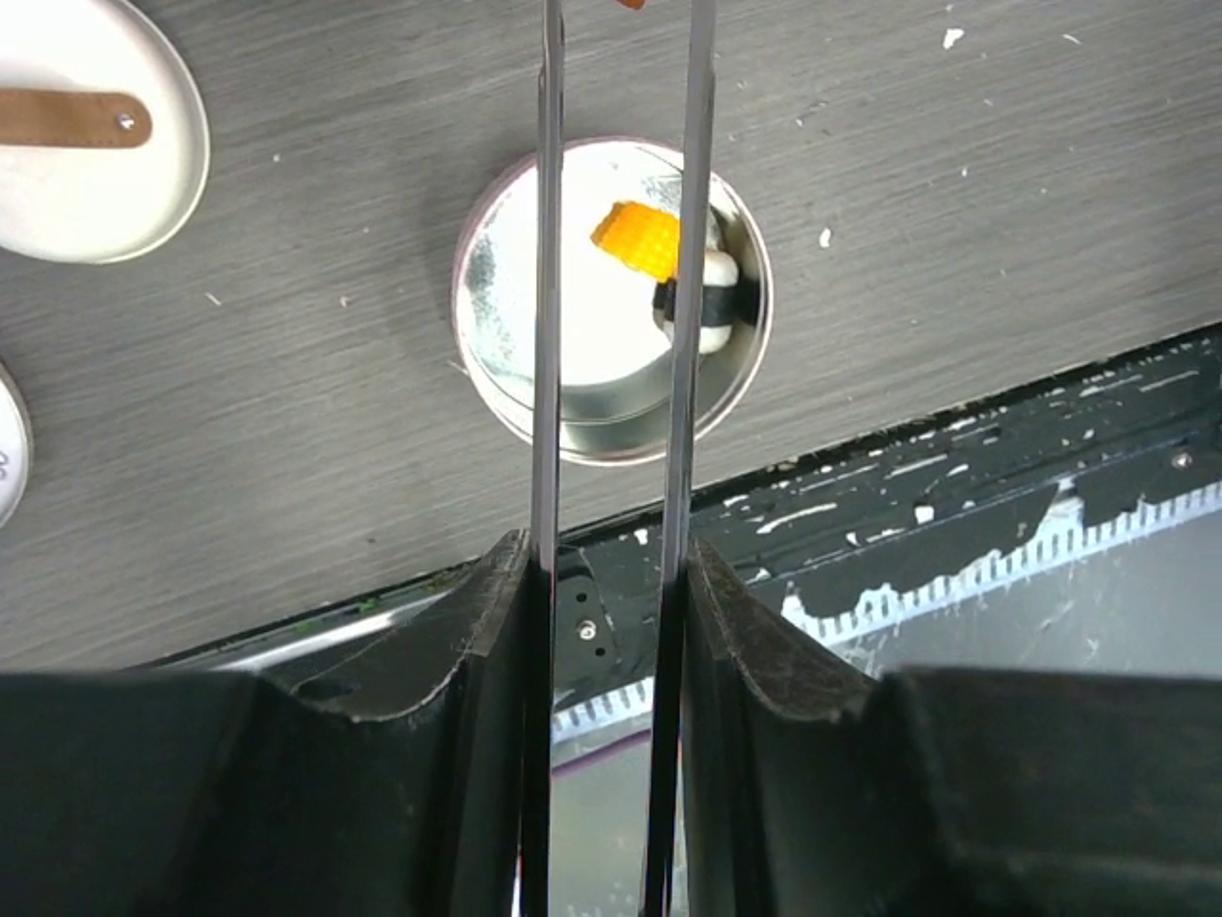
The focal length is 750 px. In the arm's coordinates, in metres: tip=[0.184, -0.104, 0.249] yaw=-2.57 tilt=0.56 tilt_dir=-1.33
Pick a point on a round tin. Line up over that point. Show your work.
Round tin: pixel (613, 342)
Going straight down, the gripper lands at: (510, 332)
Offset right in the picture ≈ 0.052 m
Offset up in the picture ≈ -0.007 m
Picture right, in the arm's axes = (cos(yaw), sin(yaw)) = (cos(-2.57), sin(-2.57)) = (-0.841, -0.541)
Picture up, in the arm's axes = (-sin(yaw), cos(yaw)) = (0.541, -0.841)
Move = offset right × picture right + offset up × picture up = 0.052 × (-0.841, -0.541) + (-0.007) × (0.541, -0.841) = (-0.048, -0.022) m
New position = tip + move = (0.184, -0.104) + (-0.048, -0.022) = (0.136, -0.126) m
Distance to move = √((-0.048)² + (-0.022)²) = 0.053 m
Already lined up (within 0.02 m)? 0.053 ≥ 0.02, so no
